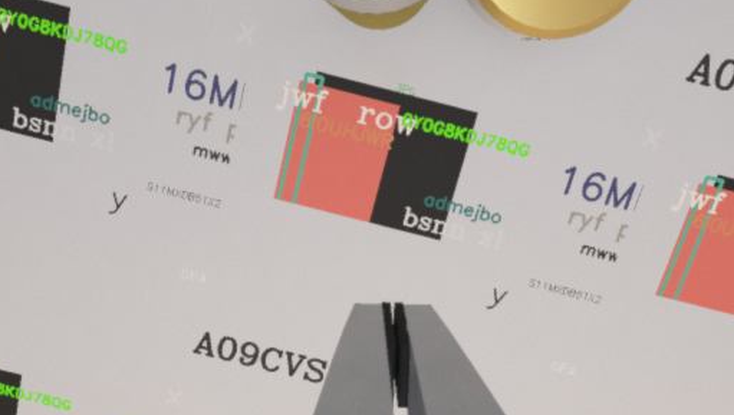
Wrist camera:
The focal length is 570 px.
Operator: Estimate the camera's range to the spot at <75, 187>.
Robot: 0.314 m
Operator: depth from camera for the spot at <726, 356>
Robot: 0.328 m
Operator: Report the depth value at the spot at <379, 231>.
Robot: 0.315 m
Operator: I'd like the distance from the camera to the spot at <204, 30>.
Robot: 0.289 m
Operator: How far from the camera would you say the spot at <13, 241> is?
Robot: 0.324 m
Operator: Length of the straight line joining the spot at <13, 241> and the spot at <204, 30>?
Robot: 0.164 m
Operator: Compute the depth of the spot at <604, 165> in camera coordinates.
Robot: 0.301 m
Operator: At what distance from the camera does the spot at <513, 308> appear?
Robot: 0.324 m
